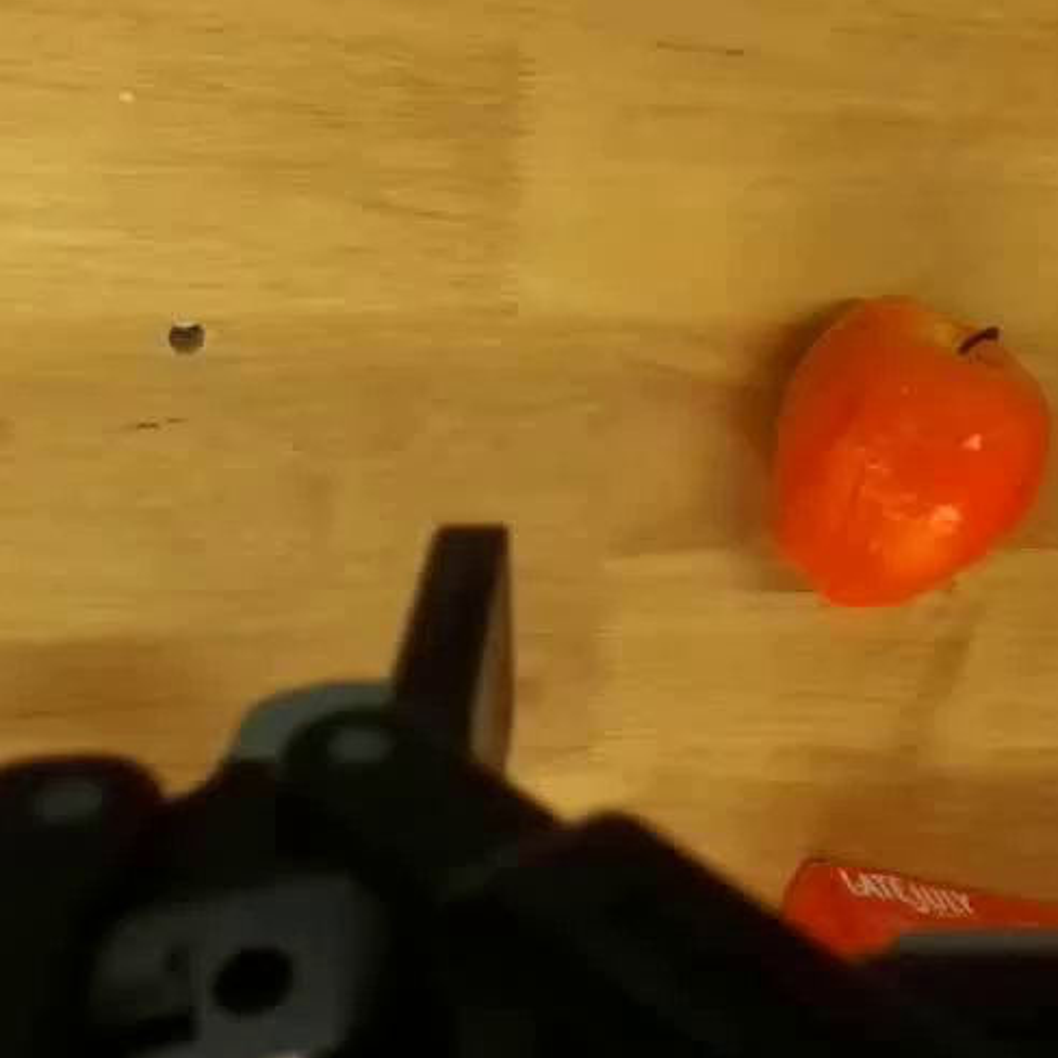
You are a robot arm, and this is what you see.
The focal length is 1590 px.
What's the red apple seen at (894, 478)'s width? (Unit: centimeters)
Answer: 7.5 centimeters
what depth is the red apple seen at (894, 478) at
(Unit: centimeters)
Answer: 42.3 centimeters
